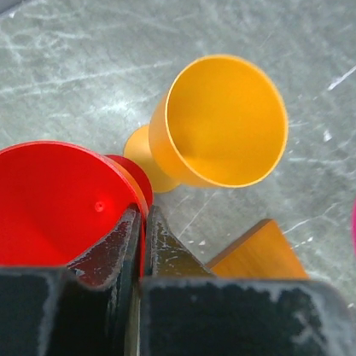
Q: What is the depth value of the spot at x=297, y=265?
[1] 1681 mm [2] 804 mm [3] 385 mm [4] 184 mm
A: [3]
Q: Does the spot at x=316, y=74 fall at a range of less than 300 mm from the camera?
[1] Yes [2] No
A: [2]
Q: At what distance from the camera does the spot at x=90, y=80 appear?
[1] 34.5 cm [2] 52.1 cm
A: [1]
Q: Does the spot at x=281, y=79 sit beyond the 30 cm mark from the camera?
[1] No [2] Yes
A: [2]
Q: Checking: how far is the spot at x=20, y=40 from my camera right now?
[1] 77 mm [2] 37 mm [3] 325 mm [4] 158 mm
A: [3]
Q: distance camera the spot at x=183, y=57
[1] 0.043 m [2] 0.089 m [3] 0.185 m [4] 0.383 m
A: [4]
